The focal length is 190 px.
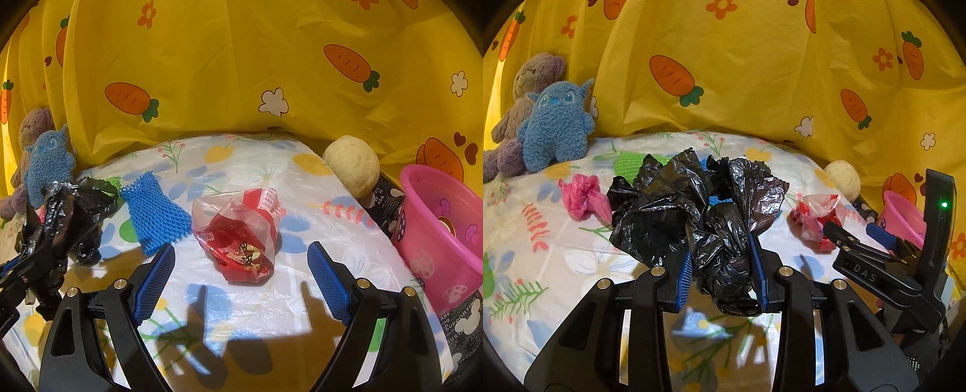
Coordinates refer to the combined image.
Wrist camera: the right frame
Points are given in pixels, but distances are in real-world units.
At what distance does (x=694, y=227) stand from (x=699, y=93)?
40.8cm

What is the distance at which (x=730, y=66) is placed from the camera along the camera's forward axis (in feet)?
1.13

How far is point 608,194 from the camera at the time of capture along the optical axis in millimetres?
178

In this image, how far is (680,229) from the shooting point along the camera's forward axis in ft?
0.37

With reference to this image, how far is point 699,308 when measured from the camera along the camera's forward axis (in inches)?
5.87

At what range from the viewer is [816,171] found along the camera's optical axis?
1.375 ft

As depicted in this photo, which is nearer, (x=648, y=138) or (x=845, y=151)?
(x=648, y=138)

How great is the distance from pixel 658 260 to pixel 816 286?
0.10m

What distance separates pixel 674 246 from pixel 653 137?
1.150 feet

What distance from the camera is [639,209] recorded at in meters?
0.11

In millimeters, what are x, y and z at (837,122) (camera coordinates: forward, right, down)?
(479, 373, -227)

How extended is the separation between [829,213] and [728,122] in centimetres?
33.4

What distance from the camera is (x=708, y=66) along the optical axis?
1.180 ft

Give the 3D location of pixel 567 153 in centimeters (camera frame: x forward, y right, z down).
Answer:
(26.9, -31.4, -7.9)

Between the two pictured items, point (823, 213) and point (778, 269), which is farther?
point (823, 213)

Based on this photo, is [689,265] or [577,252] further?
[577,252]

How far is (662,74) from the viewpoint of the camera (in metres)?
0.36
